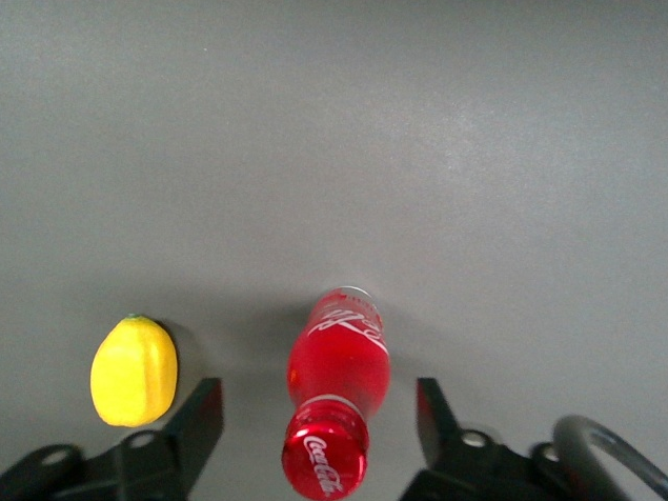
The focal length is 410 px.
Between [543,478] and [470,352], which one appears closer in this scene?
[543,478]

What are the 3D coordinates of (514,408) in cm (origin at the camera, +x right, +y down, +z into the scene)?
(13.5, 11.9, 29.9)

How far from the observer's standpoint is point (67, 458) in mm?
96

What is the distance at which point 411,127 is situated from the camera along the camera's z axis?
0.944 ft

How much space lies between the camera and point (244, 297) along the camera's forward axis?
11.92 inches

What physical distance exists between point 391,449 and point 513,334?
0.416ft

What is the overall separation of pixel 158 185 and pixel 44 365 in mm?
168

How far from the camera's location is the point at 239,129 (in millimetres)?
294

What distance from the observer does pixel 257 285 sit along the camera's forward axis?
30.2 centimetres

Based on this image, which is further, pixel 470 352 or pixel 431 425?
pixel 470 352

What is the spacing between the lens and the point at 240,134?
0.294 meters

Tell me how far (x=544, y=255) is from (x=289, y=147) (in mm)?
200

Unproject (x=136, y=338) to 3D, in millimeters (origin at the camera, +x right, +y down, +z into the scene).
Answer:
(-134, 60, 275)

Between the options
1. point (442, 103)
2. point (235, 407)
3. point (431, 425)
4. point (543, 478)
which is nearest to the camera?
point (543, 478)

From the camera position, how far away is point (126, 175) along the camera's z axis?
0.986 feet

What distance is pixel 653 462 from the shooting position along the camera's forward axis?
0.297m

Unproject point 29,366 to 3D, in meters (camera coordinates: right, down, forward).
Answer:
(-0.237, 0.091, 0.316)

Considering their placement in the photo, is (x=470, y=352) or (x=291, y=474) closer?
(x=291, y=474)

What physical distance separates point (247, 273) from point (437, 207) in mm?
146

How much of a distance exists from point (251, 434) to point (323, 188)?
195mm

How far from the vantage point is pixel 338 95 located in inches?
11.36

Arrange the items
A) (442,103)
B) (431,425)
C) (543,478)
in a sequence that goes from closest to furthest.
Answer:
(543,478) < (431,425) < (442,103)

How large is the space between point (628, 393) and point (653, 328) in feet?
0.167
